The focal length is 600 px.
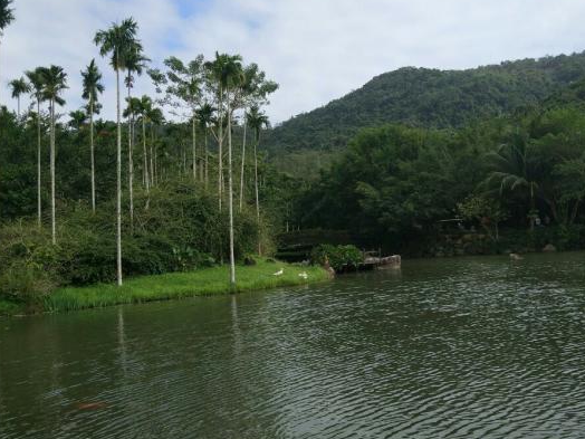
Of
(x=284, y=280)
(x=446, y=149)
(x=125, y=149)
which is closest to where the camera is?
(x=284, y=280)

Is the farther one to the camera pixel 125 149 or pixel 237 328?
pixel 125 149

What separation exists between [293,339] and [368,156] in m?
60.3

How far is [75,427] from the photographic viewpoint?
11.6 m

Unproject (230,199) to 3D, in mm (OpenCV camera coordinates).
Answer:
(-3802, -1258, 37242)

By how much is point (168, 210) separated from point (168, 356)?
80.0ft

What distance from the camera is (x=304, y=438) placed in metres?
10.2

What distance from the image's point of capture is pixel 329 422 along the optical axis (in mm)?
10873

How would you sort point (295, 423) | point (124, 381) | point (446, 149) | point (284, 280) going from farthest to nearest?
1. point (446, 149)
2. point (284, 280)
3. point (124, 381)
4. point (295, 423)

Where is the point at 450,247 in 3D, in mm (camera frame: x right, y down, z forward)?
(17580, 3093, 66114)

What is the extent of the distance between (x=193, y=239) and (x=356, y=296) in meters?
14.0

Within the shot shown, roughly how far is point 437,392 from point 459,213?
5747 cm

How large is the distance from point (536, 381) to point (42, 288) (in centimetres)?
2498

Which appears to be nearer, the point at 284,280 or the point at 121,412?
the point at 121,412

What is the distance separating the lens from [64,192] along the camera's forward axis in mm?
51637

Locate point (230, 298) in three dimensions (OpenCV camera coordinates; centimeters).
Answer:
(-325, 416, 3209)

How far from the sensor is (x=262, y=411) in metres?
11.8

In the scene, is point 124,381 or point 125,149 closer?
point 124,381

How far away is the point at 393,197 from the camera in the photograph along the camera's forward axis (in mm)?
68281

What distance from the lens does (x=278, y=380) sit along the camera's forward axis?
14144mm

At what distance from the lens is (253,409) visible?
12.0 m

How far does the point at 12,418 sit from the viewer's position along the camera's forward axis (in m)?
12.5

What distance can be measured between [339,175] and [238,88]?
3702 cm
